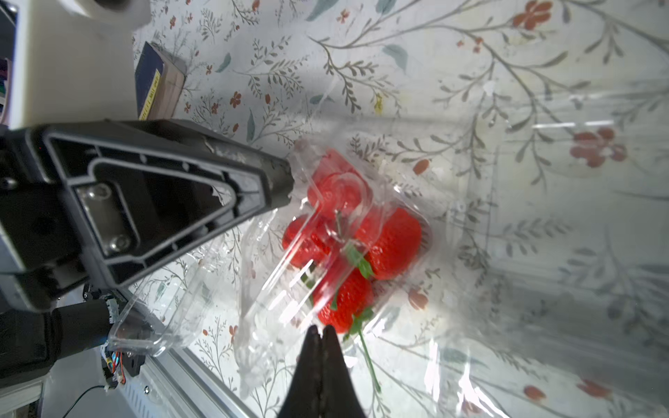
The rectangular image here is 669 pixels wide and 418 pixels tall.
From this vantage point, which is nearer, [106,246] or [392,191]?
[106,246]

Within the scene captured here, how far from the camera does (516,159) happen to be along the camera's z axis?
0.130 meters

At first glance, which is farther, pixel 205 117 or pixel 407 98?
pixel 205 117

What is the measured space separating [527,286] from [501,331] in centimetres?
2.7

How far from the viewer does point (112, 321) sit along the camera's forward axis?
341 millimetres

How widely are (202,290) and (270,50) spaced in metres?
0.248

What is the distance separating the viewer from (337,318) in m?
0.139

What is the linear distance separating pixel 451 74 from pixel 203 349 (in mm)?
329

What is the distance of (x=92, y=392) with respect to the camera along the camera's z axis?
0.394m

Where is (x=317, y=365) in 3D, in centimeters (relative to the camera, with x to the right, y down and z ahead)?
(-0.2, 4.6, 7.2)

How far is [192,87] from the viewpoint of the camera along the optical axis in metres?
0.295

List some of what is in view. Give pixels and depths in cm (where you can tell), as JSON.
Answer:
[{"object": "packed strawberries", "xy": [391, 241], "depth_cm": 12.7}, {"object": "filled container", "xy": [261, 326]}]

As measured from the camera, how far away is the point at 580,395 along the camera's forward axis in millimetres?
112

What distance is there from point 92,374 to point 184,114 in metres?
0.441

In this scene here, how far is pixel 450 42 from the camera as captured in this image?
150 mm

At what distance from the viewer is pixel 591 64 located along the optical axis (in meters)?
0.117

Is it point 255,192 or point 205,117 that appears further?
point 205,117

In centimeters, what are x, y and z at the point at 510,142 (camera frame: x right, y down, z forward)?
(10.5, -3.2, 13.1)
